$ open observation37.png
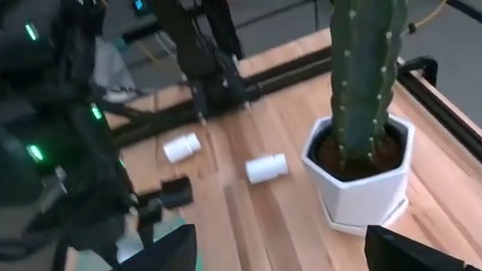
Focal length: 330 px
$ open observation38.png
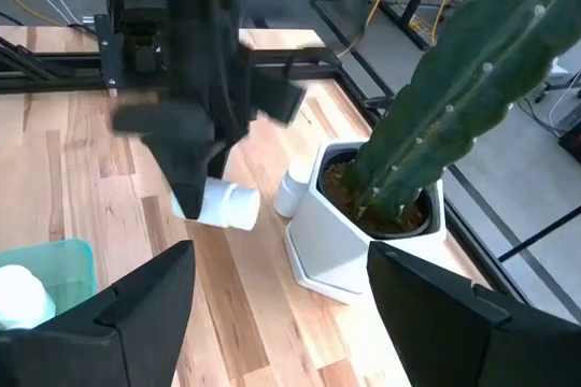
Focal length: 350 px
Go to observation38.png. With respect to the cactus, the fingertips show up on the left side of the frame.
